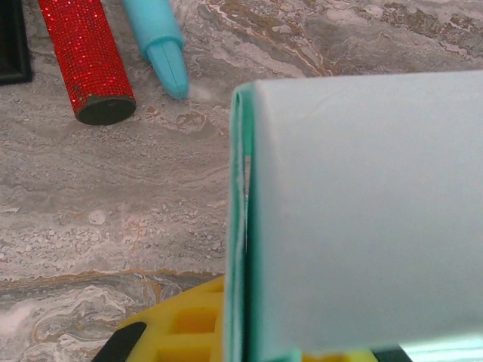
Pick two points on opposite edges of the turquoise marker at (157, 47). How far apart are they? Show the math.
Actual size ≈ 3.0 cm
Endpoints: (142, 53), (182, 38)
Size in pixels = √((182 - 142)² + (53 - 38)²) = 43 px
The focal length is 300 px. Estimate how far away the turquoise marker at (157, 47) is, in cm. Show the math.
Distance from the camera = focal length × actual size / size in pixels = 300 × 3.0 / 43 = 20.9 cm
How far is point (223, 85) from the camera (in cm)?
23.3
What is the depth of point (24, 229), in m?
0.191
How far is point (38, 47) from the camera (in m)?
0.216
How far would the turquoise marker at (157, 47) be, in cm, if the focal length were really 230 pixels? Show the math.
Distance from the camera = focal length × actual size / size in pixels = 230 × 3.0 / 43 = 16.0 cm
